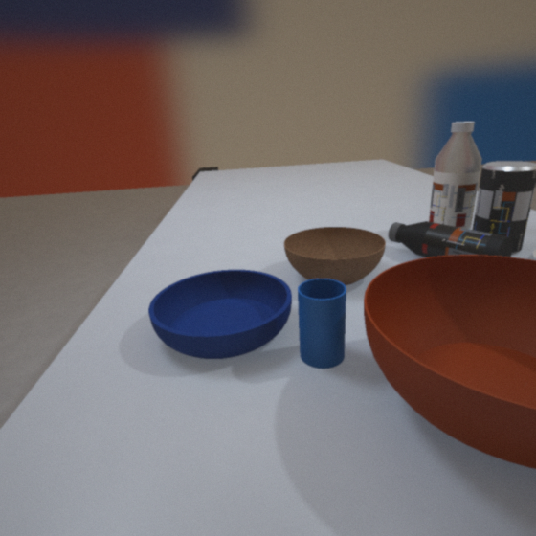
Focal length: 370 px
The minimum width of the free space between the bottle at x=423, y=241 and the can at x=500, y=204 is 35 millimeters.
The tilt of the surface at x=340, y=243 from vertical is 28°.
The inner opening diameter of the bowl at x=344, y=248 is 127 millimeters.
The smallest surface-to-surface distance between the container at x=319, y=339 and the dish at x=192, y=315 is 19 millimeters.
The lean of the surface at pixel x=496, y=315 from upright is 39°.
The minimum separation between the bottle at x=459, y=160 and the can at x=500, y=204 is 22 millimeters.
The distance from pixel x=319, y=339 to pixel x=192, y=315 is 163 millimeters.
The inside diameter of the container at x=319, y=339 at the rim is 38 millimeters.
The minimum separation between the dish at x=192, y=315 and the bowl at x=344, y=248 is 42 millimeters.
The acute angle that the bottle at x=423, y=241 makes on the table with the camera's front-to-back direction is 36°.
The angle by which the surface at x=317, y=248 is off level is 56°.
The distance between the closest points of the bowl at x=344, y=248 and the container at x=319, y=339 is 95 millimeters.
